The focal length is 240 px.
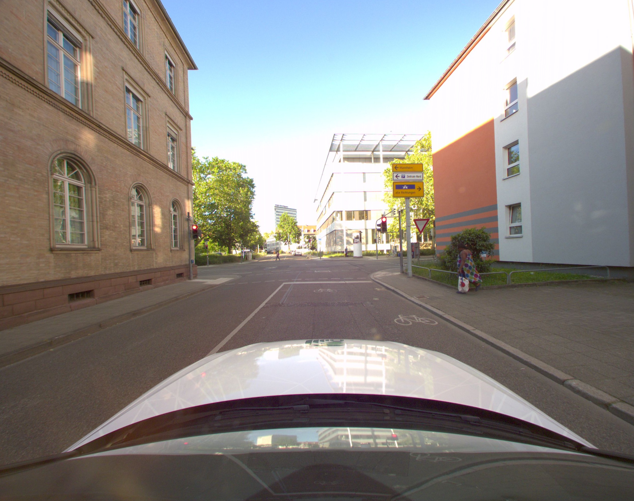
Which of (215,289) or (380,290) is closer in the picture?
(380,290)

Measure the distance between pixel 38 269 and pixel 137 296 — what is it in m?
3.07

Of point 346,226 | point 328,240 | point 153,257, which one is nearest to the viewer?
point 153,257

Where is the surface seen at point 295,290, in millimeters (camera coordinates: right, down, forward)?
(-1015, 1593, 9241)

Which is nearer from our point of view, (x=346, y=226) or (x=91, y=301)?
(x=91, y=301)

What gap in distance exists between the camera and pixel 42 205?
20.3ft

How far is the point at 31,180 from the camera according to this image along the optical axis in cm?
596

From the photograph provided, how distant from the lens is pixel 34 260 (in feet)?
19.5

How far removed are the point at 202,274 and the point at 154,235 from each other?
27.1 feet

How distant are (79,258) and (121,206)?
2.61 metres

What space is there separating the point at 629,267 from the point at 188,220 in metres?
18.8

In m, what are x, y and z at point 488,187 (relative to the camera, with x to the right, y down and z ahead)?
(8.68, -3.13, 12.30)

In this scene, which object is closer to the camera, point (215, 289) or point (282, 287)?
point (282, 287)

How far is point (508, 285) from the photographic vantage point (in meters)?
7.51

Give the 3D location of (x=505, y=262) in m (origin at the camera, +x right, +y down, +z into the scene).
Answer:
(9.08, 0.67, 11.72)

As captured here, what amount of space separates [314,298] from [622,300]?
741 centimetres

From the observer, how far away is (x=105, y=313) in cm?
651

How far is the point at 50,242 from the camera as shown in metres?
6.36

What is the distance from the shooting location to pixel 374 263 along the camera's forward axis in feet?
74.0

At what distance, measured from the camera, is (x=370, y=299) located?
7419 mm

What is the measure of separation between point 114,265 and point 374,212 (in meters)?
44.1

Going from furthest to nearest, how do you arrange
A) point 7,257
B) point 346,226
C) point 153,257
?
point 346,226 → point 153,257 → point 7,257

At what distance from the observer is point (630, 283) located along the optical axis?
7.22 metres
